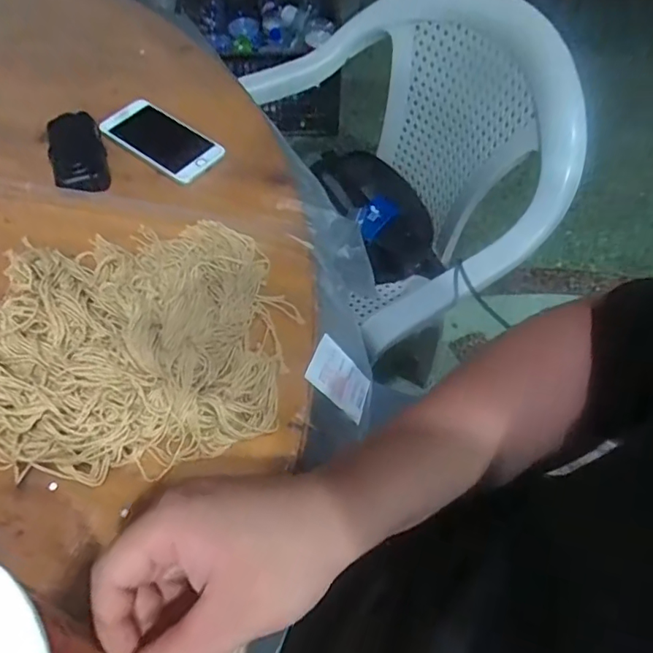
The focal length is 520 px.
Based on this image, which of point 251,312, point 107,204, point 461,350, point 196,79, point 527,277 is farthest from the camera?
point 527,277

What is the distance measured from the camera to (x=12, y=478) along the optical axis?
1.224ft

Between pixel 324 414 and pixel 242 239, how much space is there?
0.595ft

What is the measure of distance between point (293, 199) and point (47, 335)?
0.830 ft

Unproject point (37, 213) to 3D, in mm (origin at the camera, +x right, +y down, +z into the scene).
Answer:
(-274, -107, 495)

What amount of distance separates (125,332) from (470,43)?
0.640 meters

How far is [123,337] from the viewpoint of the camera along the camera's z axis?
0.395m

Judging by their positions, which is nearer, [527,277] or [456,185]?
[456,185]

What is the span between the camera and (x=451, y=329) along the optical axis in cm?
133.4

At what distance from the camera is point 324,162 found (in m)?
0.984

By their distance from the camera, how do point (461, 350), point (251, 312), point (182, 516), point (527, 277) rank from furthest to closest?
point (527, 277)
point (461, 350)
point (251, 312)
point (182, 516)

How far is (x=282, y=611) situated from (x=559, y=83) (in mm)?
784

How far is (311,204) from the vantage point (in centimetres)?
52.3

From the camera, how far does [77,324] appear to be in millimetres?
414

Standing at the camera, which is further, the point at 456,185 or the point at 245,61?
the point at 245,61

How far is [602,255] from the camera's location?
5.003ft

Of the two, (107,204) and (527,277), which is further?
(527,277)

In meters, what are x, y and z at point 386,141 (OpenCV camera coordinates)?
(0.105, -0.326, 0.920)

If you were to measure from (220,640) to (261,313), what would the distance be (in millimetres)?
257

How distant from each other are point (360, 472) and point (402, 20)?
0.716 meters

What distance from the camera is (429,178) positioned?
35.64 inches

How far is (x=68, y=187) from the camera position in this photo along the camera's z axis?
0.505 metres

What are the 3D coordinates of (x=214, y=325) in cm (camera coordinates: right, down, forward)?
(-8.9, -0.1, 41.5)
